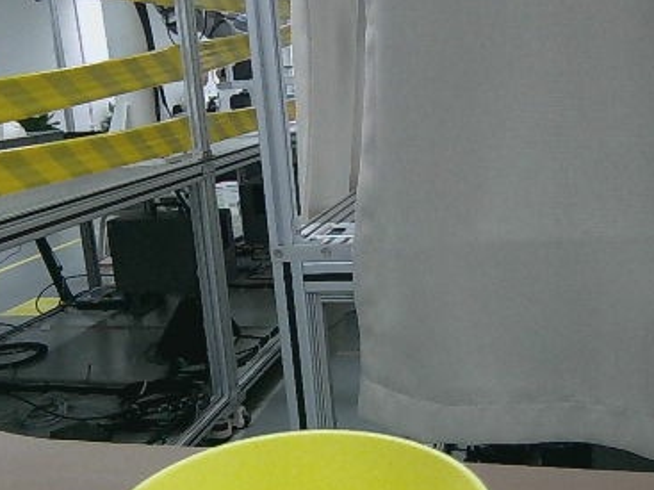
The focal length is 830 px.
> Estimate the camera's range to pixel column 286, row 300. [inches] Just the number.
39
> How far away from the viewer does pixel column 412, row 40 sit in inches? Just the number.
35
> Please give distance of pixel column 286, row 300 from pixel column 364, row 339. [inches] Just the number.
4
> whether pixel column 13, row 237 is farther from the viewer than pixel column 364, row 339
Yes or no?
yes
